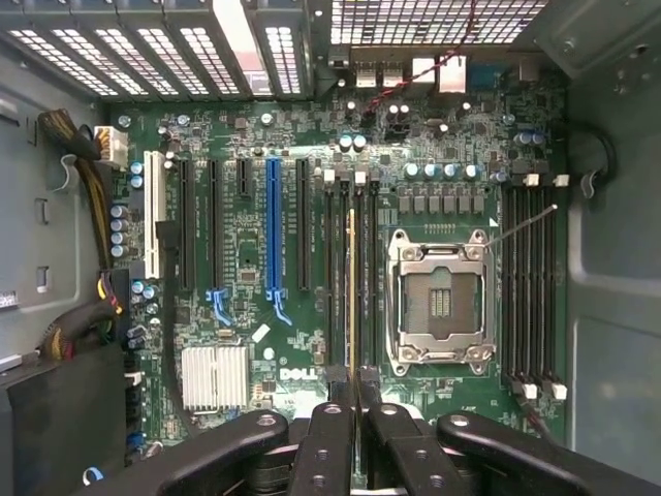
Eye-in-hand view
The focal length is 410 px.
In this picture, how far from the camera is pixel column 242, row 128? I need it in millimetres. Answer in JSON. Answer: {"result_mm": 285}
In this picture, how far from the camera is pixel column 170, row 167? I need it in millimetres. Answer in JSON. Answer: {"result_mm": 278}
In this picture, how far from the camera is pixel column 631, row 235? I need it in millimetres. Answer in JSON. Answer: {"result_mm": 234}
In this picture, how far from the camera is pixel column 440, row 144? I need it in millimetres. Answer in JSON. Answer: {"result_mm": 287}
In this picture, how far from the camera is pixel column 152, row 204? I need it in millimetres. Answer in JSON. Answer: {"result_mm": 274}
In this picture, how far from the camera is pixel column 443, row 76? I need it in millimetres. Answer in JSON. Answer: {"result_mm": 257}
